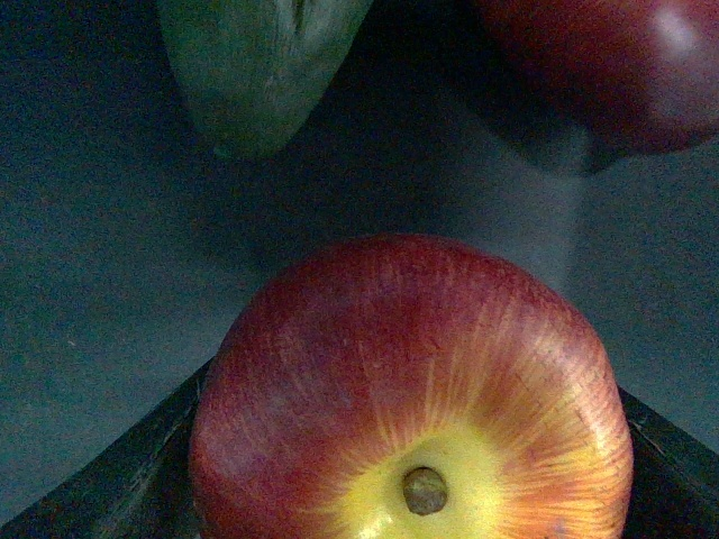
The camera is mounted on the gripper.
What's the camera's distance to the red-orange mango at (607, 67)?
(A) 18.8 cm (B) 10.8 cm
B
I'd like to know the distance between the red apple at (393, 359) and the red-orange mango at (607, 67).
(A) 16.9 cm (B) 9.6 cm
B
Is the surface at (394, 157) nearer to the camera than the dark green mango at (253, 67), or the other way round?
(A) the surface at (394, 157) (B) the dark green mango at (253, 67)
B
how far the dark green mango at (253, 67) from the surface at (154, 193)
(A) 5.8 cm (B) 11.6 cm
A
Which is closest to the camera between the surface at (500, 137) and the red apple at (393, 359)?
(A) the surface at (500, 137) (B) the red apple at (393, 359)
B
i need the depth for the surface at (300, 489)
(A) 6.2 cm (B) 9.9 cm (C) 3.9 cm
A
